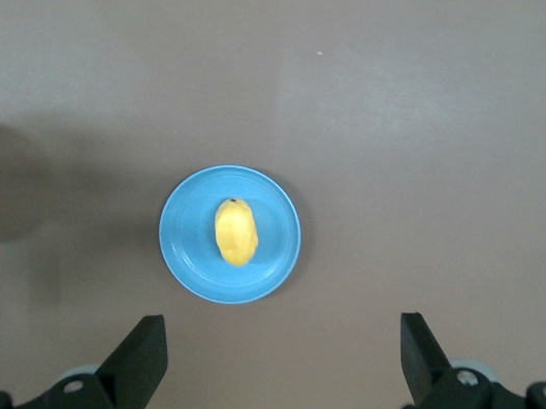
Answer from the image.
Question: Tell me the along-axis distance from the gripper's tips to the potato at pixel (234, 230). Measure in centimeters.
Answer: The axial distance from the jaws to the potato at pixel (234, 230) is 34.9 centimeters.

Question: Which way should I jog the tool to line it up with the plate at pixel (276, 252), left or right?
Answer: The lateral correction needed for the plate at pixel (276, 252) is to the left.

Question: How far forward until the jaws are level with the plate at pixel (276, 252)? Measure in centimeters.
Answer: Along the gripper's pointing direction, the plate at pixel (276, 252) lies ahead of the fingertips by 40.4 centimeters.

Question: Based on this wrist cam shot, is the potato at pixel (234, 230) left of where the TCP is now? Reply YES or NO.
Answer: YES

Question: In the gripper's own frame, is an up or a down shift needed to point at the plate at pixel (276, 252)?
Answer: To aim directly at the plate at pixel (276, 252), the end effector must shift, in its own frame, down.

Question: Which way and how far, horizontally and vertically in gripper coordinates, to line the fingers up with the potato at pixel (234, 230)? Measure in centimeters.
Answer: The alignment correction needed for the potato at pixel (234, 230) in the gripper's frame is 8.3 centimeters to the left and 5.1 centimeters down.

